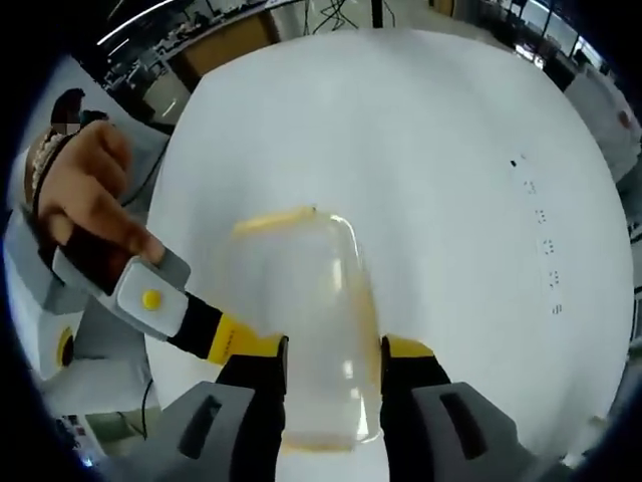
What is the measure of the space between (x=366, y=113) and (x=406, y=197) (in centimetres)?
13.2

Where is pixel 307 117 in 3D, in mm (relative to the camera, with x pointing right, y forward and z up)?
(-31, 253, 173)

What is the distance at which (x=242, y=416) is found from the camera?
0.041m

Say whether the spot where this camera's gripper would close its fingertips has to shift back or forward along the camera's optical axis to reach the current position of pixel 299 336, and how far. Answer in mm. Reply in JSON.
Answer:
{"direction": "forward", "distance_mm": 62}

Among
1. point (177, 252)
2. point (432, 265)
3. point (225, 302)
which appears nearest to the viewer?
point (432, 265)

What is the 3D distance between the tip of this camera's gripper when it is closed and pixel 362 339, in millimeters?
65

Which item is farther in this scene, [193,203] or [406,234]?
[193,203]

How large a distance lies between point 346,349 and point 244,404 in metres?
0.149

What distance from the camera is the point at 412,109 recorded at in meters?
0.233

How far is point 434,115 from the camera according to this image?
226 millimetres

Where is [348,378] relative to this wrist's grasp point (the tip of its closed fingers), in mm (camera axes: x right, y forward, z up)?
(6, 45, -71)

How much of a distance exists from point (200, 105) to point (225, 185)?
278 mm

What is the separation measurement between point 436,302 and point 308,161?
8.07 inches

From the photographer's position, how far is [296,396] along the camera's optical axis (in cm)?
17.5

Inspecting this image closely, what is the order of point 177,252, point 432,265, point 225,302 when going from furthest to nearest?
1. point 177,252
2. point 225,302
3. point 432,265

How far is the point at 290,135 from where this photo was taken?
24.9cm

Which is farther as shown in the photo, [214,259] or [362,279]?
[214,259]

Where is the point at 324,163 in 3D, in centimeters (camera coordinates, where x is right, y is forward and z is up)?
(-0.6, 23.0, 9.2)

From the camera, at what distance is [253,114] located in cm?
27.6

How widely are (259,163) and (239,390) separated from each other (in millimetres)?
252

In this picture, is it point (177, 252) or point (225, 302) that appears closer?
point (225, 302)

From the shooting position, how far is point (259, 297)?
20.5 centimetres

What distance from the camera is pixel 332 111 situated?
0.817 ft

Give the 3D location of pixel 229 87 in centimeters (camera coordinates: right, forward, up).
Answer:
(-21.3, 32.0, 33.0)

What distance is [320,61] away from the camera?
294 millimetres

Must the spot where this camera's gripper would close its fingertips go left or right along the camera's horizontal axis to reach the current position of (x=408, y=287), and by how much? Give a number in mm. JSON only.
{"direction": "right", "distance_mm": 62}
